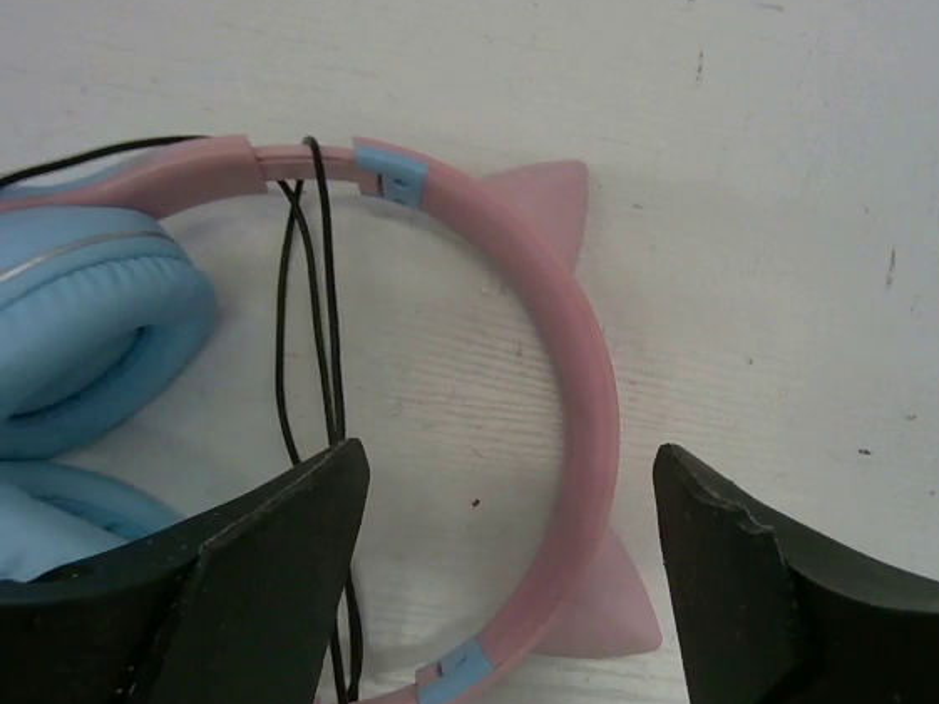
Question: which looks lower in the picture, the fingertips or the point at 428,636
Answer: The point at 428,636.

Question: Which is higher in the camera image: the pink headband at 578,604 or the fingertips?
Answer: The fingertips.

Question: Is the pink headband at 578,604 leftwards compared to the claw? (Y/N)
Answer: N.

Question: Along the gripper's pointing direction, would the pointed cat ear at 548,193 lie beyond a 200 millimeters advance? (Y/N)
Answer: N.

